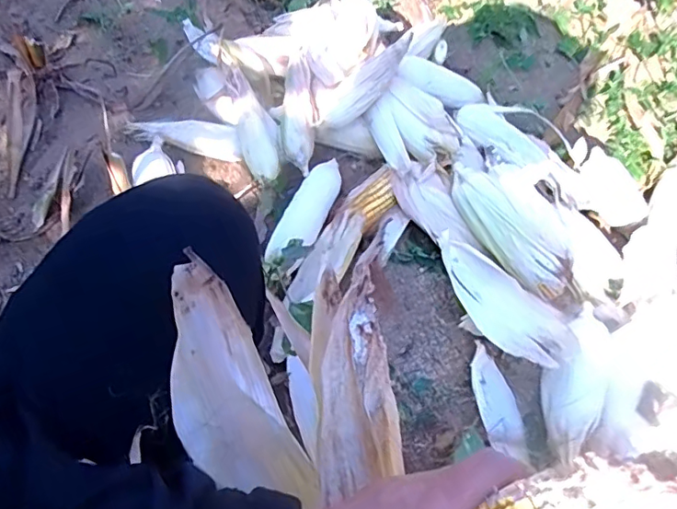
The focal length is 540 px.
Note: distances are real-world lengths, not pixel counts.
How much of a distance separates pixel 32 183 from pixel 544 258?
0.730m

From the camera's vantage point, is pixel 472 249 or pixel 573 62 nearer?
pixel 472 249

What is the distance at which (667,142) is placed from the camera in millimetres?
1028

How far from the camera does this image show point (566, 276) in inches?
28.99

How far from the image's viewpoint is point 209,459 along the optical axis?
311 millimetres

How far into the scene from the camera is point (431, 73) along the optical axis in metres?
0.895

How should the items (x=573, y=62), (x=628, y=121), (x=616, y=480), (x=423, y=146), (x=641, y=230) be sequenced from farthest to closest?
(x=573, y=62)
(x=628, y=121)
(x=641, y=230)
(x=423, y=146)
(x=616, y=480)

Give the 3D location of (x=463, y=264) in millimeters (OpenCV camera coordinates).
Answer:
(173, 13, 771)

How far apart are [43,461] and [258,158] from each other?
0.566 metres

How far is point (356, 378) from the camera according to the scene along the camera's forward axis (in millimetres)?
322

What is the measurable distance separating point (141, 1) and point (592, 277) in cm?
90.2

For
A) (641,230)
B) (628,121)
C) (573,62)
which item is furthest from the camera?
(573,62)

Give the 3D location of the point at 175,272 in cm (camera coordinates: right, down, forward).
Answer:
(-8.8, 1.0, 28.3)

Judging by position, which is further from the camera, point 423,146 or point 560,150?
point 560,150

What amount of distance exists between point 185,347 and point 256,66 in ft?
2.192

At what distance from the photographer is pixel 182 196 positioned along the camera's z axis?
334 mm

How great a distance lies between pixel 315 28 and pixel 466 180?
386 mm

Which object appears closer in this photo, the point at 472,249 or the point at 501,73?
the point at 472,249

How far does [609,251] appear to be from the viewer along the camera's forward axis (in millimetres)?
814

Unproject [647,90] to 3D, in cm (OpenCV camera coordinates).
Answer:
(61.0, -32.7, 111.0)

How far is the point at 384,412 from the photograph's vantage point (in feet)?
1.096

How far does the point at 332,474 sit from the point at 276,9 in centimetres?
92.2

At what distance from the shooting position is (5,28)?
0.873 m
